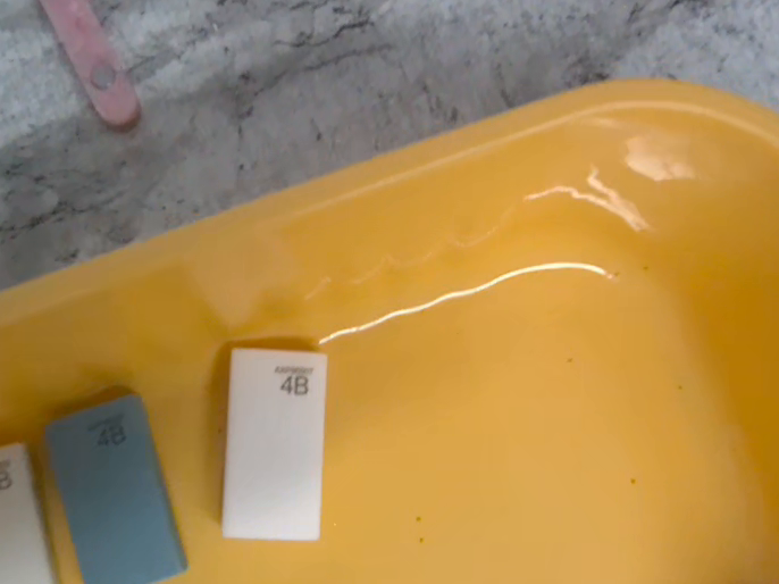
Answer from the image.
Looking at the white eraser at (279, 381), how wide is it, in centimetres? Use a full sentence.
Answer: The white eraser at (279, 381) is approximately 2.4 cm in width.
